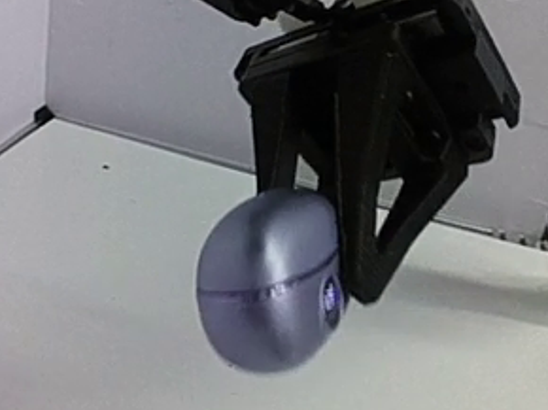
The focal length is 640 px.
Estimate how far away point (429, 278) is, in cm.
69.3
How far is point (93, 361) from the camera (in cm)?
48.8
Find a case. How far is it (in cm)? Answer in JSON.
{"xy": [274, 280], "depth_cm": 15.3}
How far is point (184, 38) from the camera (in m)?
0.83
